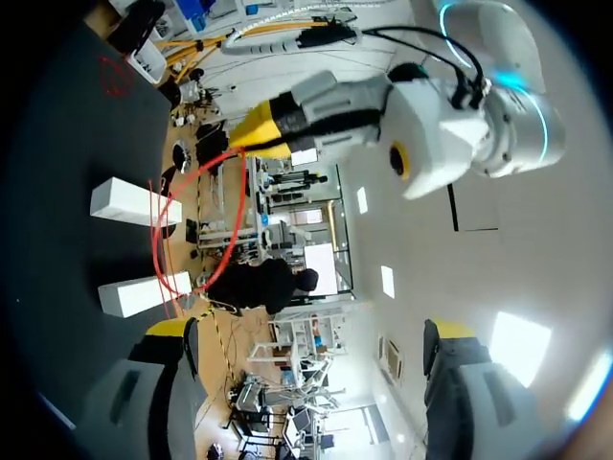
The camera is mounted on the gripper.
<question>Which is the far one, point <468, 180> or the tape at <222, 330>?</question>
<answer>tape at <222, 330></answer>
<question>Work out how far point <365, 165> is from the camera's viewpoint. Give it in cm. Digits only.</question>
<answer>420.7</answer>
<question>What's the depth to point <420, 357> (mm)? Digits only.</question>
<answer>2245</answer>
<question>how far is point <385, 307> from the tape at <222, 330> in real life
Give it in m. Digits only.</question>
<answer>3.199</answer>
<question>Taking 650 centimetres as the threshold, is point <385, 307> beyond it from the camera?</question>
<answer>Nope</answer>
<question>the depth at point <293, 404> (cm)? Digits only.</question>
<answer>209.8</answer>
